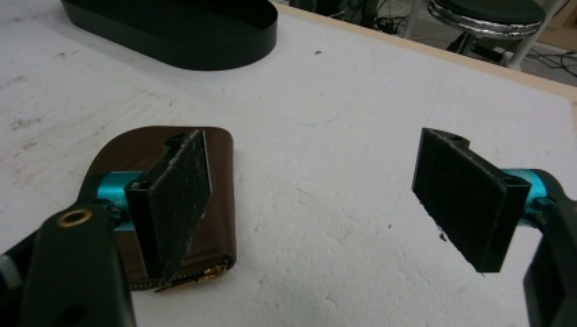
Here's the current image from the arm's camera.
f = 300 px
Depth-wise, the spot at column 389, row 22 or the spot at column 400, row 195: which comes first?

The spot at column 400, row 195

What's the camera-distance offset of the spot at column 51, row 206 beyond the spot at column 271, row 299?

~1.2 inches

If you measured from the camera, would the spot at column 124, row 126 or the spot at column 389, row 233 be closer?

The spot at column 389, row 233

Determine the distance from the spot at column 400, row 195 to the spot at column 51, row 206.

~9.3 inches

